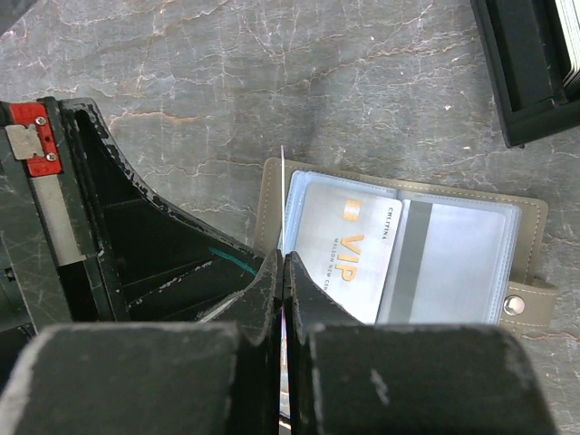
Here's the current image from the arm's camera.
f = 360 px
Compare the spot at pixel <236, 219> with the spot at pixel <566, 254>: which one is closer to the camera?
The spot at pixel <566, 254>

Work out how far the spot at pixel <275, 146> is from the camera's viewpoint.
~23.9 centimeters

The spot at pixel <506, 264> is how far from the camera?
~16.5 centimeters

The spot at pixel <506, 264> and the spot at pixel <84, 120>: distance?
~18.4 centimeters

